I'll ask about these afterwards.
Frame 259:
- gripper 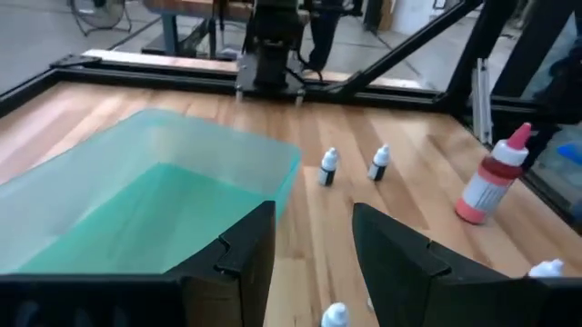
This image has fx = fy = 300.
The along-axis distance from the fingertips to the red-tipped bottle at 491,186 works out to 0.187m.
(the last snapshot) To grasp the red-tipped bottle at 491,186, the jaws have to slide right.
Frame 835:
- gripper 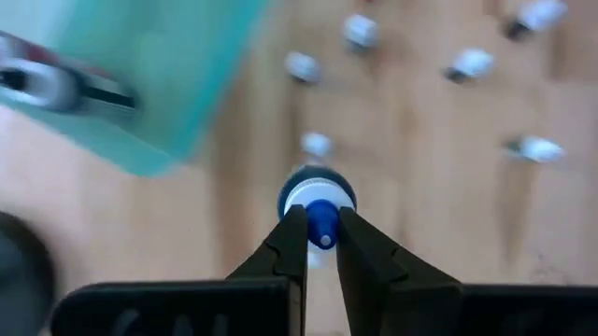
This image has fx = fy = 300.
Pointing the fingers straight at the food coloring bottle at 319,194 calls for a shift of 0.003m to the left and 0.008m up.
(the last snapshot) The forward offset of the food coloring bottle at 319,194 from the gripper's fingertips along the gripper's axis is 0.007m.
